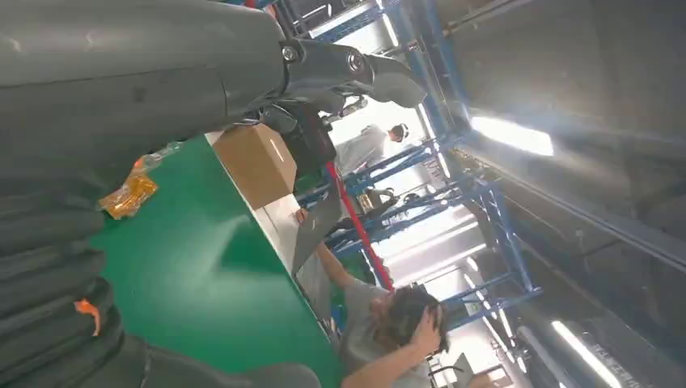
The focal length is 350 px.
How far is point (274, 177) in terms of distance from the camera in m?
0.885

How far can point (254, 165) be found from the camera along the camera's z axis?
870 mm

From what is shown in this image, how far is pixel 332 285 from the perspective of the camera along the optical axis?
1.309 m

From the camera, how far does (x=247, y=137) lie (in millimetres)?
851

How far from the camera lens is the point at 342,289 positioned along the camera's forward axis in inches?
53.21

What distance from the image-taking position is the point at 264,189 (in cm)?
89.1
